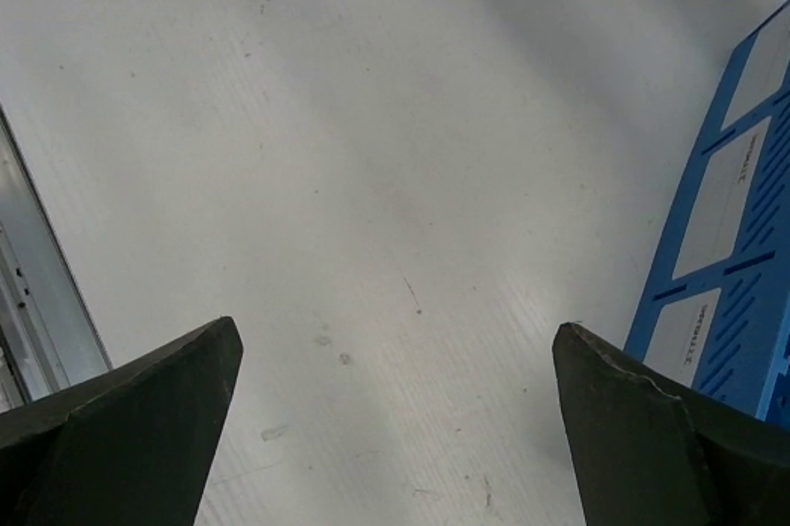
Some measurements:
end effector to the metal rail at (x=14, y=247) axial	120mm.
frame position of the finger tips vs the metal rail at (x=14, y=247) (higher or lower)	Lower.
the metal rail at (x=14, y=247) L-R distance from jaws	207mm left.
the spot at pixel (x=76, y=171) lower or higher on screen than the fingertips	Higher.
